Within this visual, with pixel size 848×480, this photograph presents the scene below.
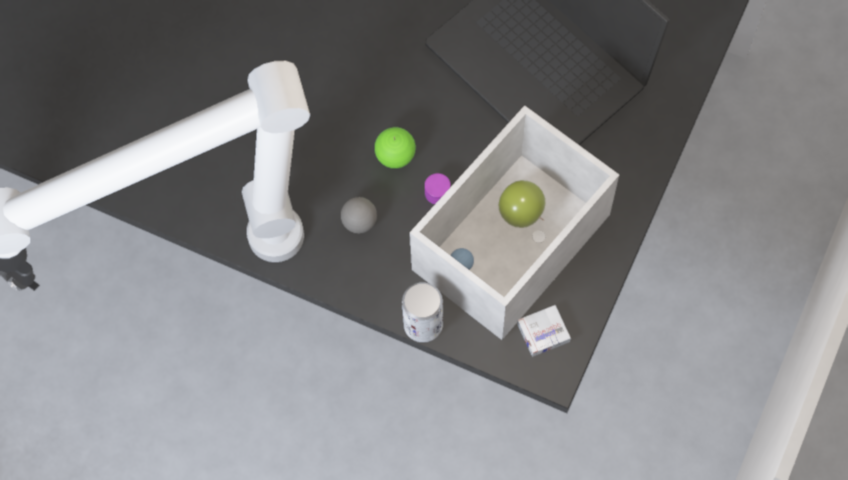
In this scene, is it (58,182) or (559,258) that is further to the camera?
(559,258)

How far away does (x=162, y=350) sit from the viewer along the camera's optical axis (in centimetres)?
363.2

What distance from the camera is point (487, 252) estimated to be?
288.4cm

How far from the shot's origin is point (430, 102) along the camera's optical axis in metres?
2.997

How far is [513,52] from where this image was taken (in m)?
3.018

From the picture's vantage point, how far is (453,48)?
3024 mm

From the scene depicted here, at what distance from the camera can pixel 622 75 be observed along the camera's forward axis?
2.999 meters

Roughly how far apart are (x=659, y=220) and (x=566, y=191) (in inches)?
33.62

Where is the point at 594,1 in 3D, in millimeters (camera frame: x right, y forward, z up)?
(302, 2939, 422)

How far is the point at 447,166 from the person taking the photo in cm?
294.9

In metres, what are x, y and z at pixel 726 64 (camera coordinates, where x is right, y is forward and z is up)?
(0.706, 3.876, 0.409)

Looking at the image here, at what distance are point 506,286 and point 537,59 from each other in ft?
1.443

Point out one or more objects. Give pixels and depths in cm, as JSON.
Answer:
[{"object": "can", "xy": [422, 312], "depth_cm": 271.8}, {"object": "cylinder", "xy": [436, 187], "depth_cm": 289.7}]

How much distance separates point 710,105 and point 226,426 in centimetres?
132.5

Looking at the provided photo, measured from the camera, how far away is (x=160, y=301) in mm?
3675

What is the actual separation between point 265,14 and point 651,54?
2.348 feet

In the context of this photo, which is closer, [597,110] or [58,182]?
[58,182]

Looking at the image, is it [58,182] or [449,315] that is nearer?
[58,182]
